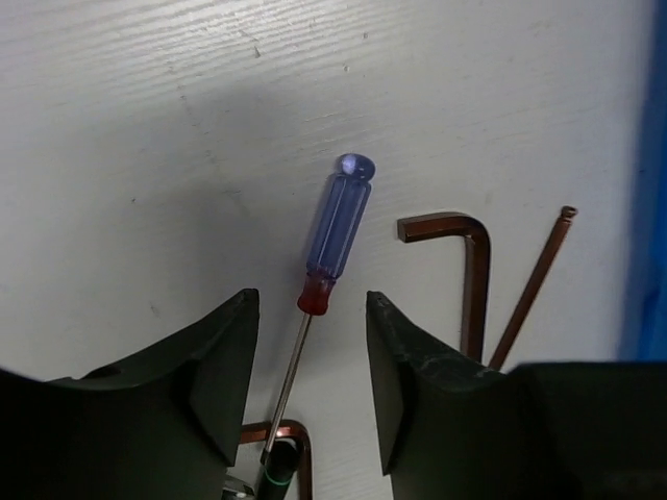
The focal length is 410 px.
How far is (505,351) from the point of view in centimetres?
24.2

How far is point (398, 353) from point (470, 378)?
0.70 inches

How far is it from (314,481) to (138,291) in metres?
0.165

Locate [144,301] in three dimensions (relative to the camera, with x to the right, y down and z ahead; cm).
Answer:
(-8.2, 2.2, 18.4)

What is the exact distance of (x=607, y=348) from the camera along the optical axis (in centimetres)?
26.3

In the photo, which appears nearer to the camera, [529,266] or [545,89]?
[545,89]

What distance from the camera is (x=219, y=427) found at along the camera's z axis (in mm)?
86

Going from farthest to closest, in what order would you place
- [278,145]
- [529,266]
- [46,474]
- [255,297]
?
[529,266] → [278,145] → [255,297] → [46,474]

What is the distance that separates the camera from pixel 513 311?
0.234 metres

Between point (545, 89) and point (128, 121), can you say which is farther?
point (545, 89)

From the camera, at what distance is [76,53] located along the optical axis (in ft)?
0.469

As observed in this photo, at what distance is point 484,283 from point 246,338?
0.488 feet

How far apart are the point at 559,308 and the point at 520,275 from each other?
4.0cm

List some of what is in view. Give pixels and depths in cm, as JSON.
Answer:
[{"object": "blue-handled screwdriver", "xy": [339, 223], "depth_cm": 18.1}, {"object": "green-ringed handle", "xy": [266, 478], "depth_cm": 23.2}]

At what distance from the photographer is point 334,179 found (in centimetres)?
18.0

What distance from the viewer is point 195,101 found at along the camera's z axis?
157 mm

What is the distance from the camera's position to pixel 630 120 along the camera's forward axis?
0.658 feet

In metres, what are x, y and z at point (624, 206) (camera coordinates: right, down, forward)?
(0.163, -0.026, 0.221)
